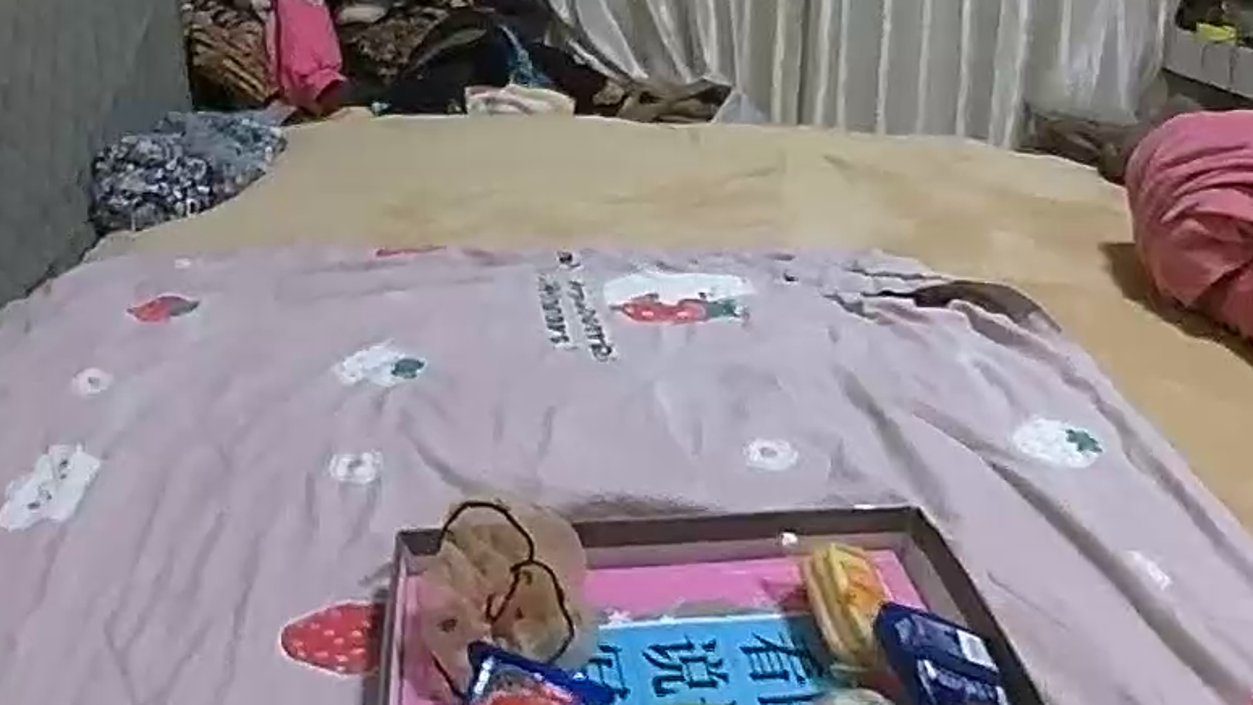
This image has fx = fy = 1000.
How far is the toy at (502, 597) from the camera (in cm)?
50.0
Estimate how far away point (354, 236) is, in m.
1.106
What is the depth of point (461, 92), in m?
1.894
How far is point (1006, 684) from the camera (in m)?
0.456
